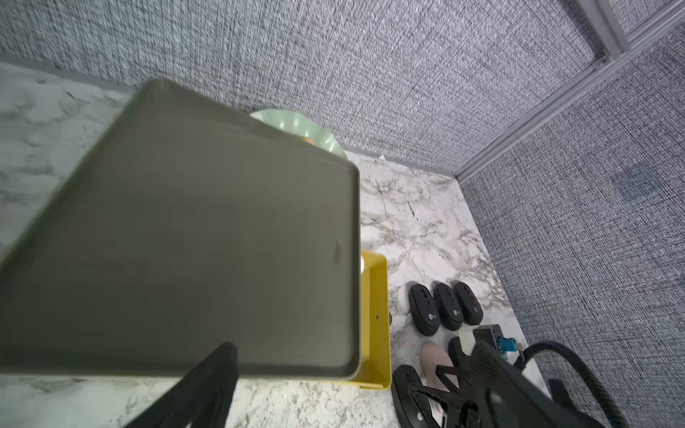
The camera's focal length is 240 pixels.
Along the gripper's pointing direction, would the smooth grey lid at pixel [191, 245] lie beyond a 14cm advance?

nope

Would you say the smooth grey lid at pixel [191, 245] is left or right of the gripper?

left

